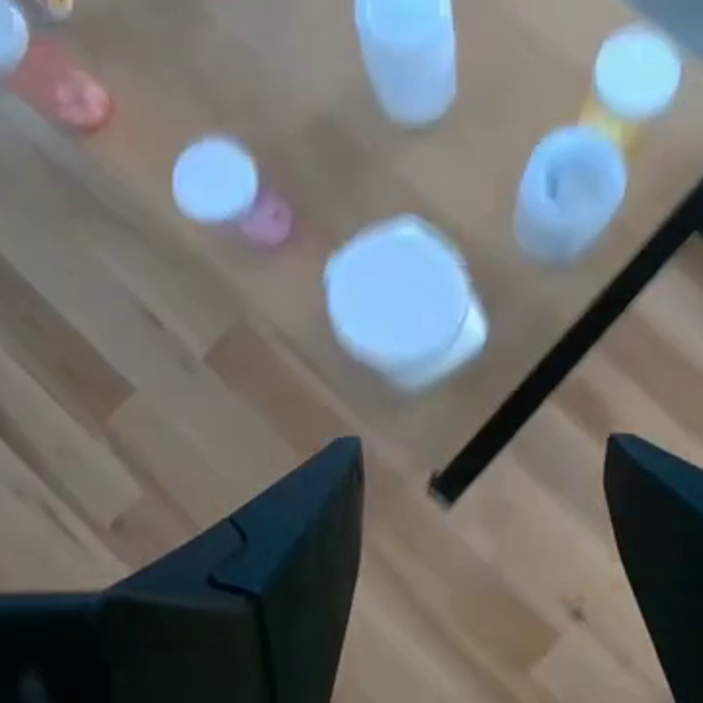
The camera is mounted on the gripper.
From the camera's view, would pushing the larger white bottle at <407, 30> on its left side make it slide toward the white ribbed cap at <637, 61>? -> yes
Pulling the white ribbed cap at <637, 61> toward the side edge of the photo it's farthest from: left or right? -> left
